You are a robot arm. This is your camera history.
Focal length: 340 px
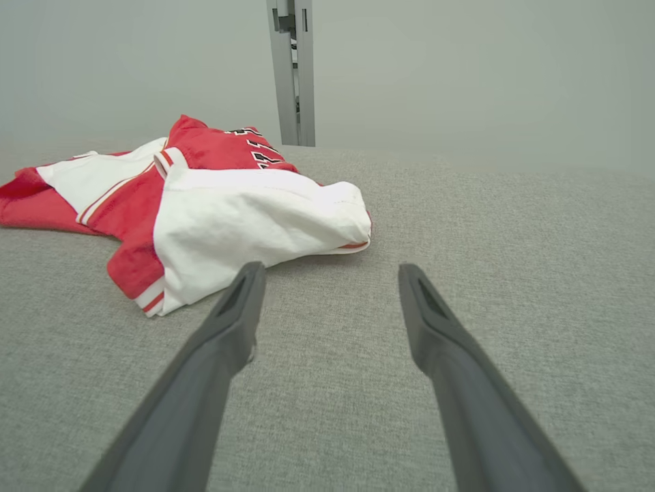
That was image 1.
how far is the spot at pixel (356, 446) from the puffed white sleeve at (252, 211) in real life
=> 13.8 cm.
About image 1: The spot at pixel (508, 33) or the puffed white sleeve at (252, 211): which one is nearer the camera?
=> The puffed white sleeve at (252, 211).
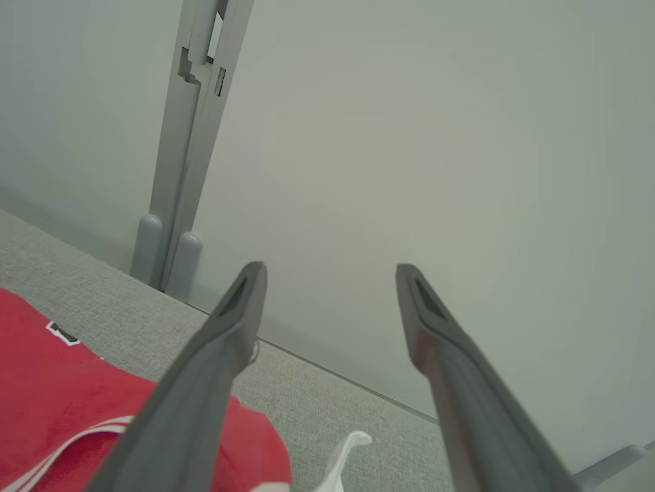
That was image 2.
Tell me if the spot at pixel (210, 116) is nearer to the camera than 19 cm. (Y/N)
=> N.
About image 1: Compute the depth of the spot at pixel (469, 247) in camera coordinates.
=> 25.7 cm.
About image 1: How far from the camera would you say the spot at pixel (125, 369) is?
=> 18.2 cm.
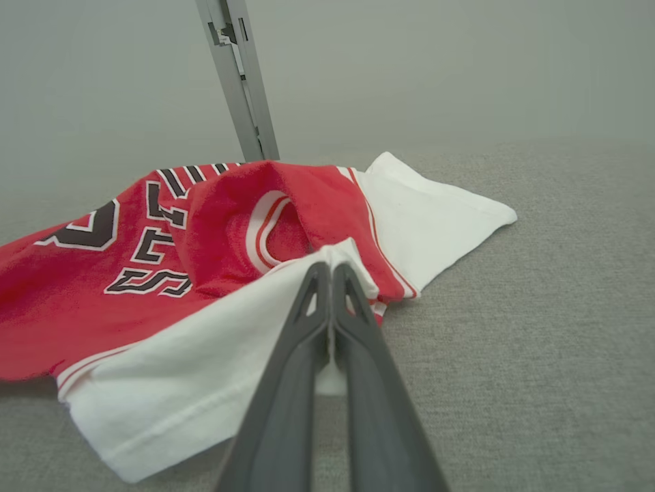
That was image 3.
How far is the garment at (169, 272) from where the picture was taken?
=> 23.6 cm.
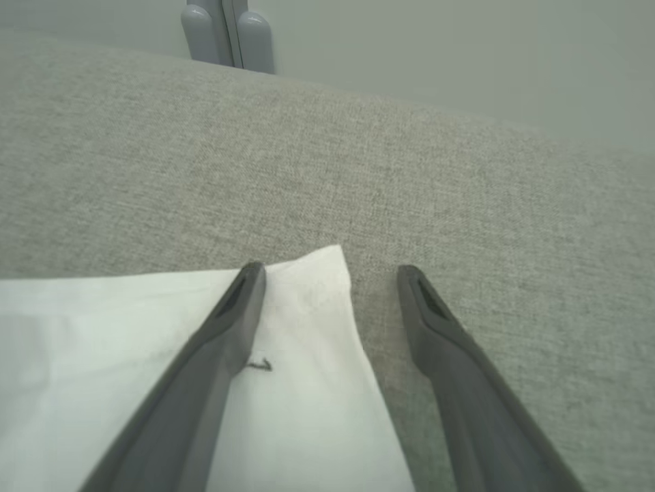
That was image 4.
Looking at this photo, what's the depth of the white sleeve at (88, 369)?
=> 8.5 cm.
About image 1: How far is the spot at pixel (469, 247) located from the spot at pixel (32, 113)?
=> 103.3 cm.
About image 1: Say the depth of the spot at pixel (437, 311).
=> 9.0 cm.
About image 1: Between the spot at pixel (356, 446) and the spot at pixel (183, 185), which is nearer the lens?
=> The spot at pixel (356, 446).
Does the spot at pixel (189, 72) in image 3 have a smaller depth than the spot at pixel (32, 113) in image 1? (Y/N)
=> Y.
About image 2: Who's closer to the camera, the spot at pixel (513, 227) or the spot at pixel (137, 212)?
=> The spot at pixel (513, 227).
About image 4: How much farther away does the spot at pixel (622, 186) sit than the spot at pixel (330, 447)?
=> 5.8 cm.
